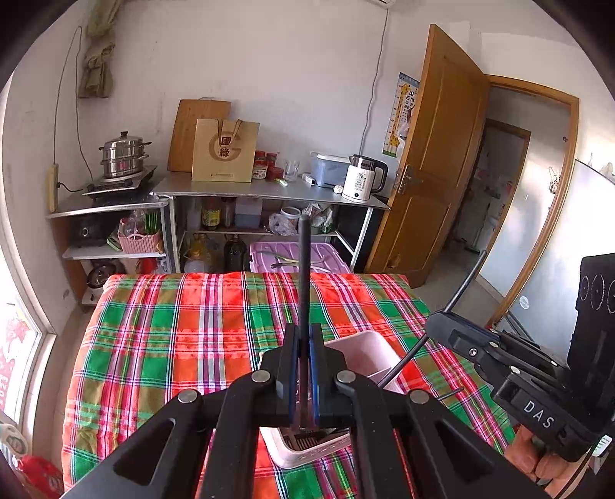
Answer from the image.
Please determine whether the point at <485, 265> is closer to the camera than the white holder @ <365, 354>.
no
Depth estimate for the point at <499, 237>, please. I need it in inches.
approximately 80.2 in
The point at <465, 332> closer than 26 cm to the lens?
yes
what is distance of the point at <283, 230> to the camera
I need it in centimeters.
approximately 143.1 cm
